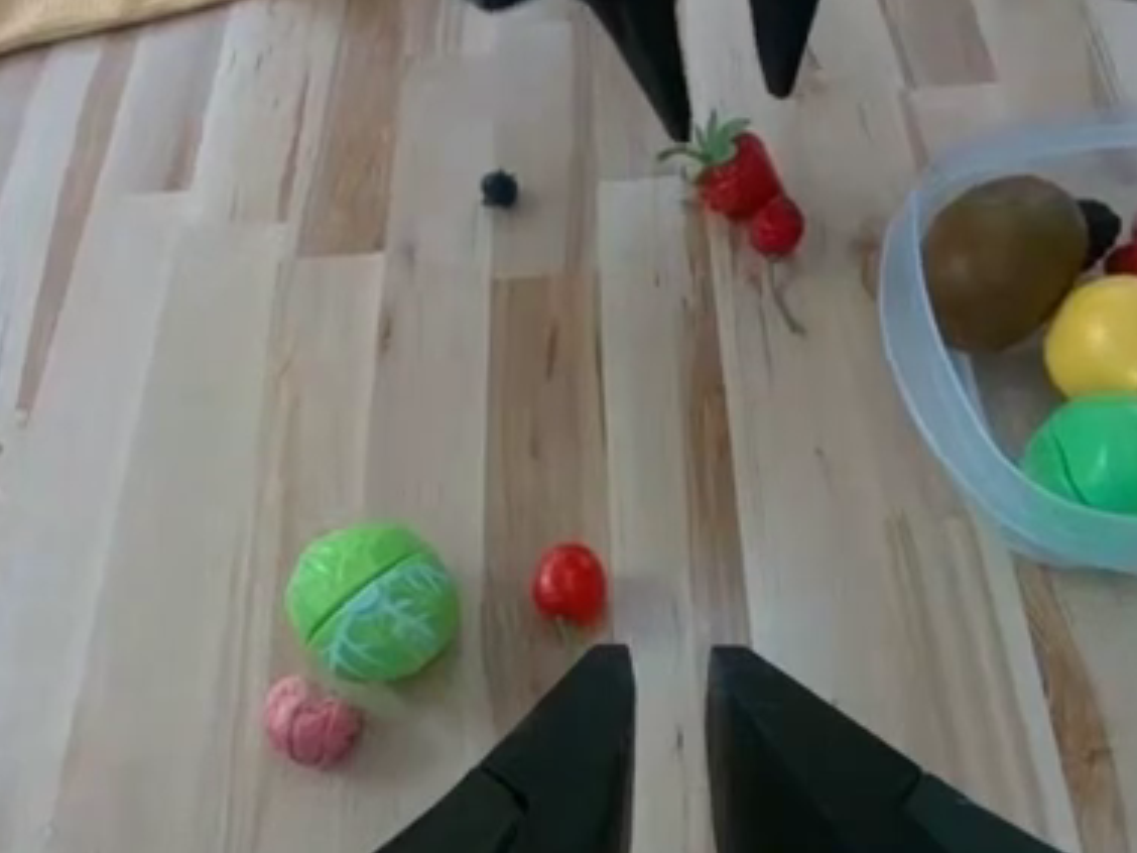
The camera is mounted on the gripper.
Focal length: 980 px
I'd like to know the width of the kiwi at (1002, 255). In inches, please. ~2.0in
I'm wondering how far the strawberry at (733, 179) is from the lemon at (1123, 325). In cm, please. ~14.8cm
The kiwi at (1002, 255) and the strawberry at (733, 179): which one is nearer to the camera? The kiwi
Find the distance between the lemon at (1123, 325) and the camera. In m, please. ~0.309m
